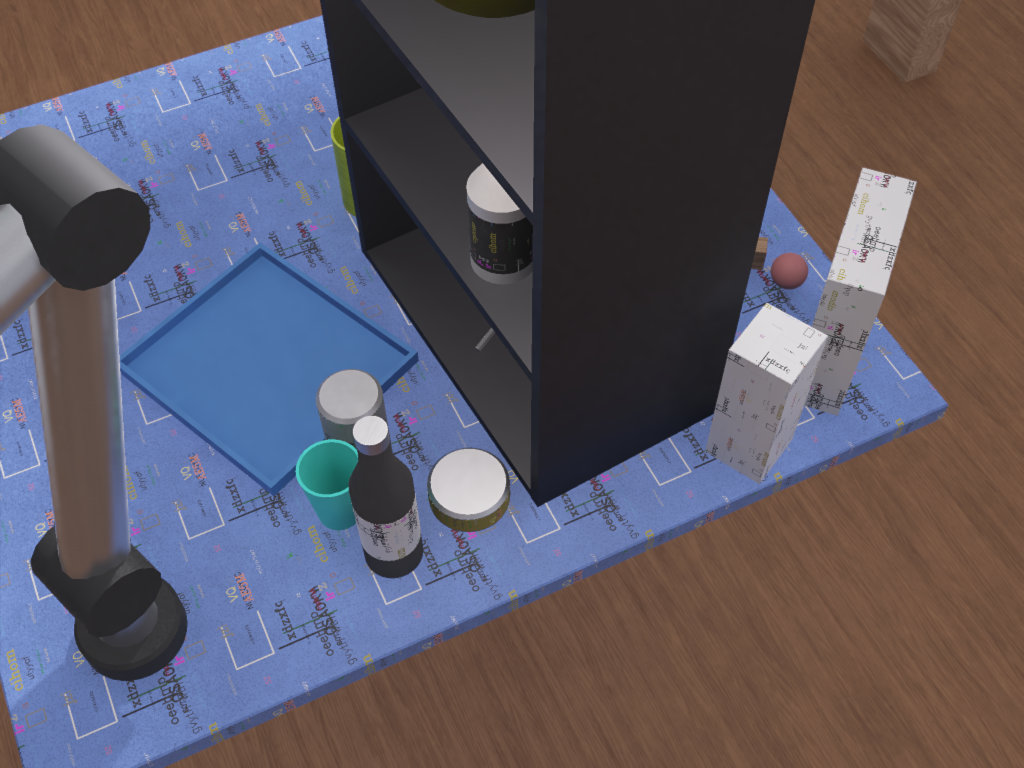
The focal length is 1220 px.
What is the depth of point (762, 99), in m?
0.941
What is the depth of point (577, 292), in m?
1.004
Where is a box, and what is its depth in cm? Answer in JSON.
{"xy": [857, 282], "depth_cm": 116.5}
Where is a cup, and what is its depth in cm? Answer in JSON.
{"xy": [329, 477], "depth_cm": 125.6}
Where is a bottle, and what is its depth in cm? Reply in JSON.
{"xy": [497, 231], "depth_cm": 108.9}
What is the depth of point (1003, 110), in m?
2.566
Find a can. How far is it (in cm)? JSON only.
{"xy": [468, 489], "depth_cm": 124.3}
